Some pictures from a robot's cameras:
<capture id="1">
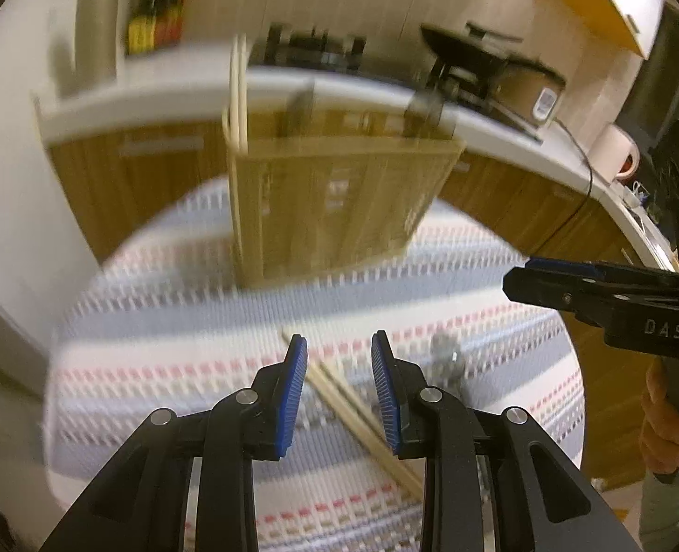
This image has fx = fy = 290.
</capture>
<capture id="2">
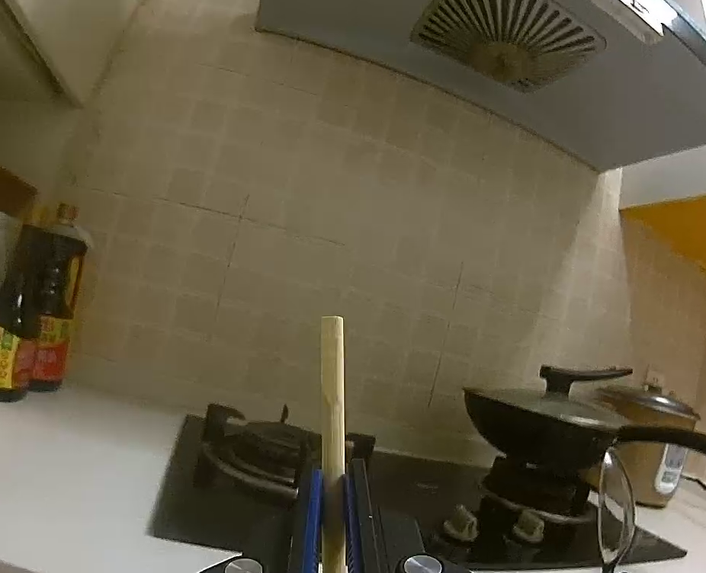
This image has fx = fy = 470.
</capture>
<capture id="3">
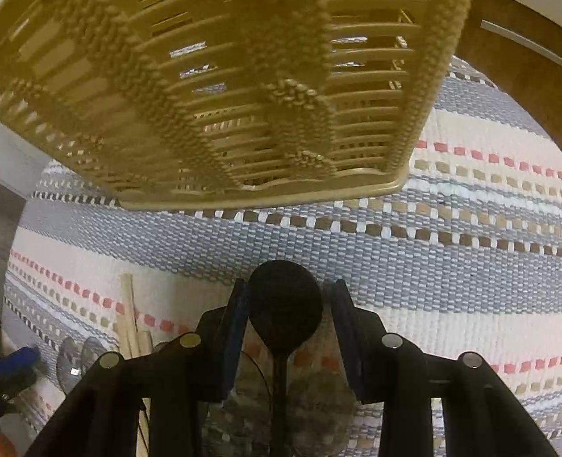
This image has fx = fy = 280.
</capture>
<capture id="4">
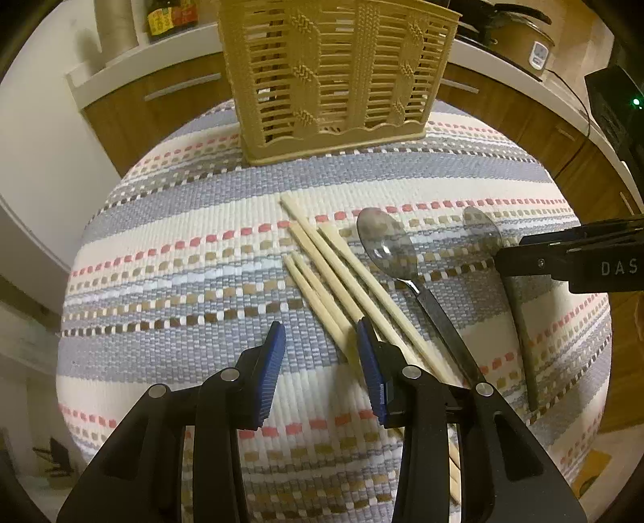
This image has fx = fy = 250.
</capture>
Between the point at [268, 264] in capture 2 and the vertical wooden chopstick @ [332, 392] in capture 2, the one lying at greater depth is the point at [268, 264] in capture 2.
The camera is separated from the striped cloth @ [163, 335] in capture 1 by 21 cm.
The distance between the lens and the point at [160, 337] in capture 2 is 79 cm.
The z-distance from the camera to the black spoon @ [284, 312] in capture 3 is 13 cm.
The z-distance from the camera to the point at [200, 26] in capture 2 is 84 cm.
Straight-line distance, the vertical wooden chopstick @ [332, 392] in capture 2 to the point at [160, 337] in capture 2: 75 cm.
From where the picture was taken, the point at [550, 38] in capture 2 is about 71 cm away.
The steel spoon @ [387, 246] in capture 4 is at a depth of 16 cm.
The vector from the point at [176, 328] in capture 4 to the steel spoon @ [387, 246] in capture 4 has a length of 15 cm.
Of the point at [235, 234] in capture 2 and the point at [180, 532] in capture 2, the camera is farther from the point at [235, 234] in capture 2.
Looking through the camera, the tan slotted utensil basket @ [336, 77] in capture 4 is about 14 cm away.
